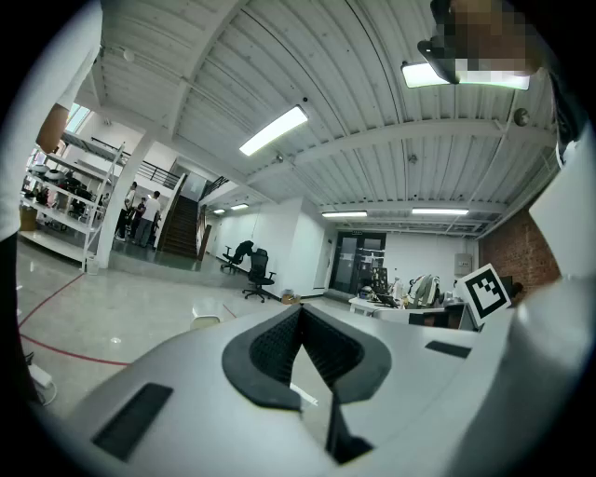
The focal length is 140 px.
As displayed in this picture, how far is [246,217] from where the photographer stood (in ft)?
16.77

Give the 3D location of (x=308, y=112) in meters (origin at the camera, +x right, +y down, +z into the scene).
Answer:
(0.130, -1.618, 1.440)

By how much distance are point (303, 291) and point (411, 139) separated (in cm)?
407.1

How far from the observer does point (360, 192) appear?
294.9cm

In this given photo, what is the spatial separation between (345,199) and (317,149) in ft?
5.83

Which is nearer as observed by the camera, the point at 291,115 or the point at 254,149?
the point at 291,115

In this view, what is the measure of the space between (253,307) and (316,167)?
290.3 cm

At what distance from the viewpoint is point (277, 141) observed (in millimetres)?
2031

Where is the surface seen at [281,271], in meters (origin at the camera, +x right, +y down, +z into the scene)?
(-0.415, 0.819, 3.411)

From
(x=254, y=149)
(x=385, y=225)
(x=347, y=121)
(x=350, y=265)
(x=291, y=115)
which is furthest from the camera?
(x=350, y=265)

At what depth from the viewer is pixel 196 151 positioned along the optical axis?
7.514ft

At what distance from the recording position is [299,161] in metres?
2.18

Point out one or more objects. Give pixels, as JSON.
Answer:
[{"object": "ceiling", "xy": [372, 113]}]

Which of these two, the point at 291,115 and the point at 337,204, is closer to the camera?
the point at 291,115

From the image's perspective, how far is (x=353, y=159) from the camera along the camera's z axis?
2.10 meters

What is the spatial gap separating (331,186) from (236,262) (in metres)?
3.35

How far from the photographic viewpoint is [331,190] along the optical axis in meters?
3.19

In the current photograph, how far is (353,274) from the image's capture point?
4.81m
